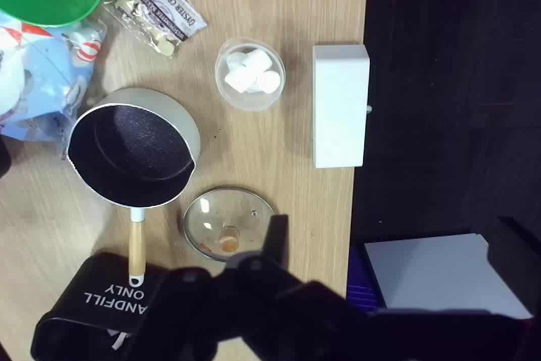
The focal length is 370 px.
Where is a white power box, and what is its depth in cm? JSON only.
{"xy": [342, 61], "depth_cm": 51.3}
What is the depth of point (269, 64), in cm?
50.4
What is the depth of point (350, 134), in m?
0.570
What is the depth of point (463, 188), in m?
1.737
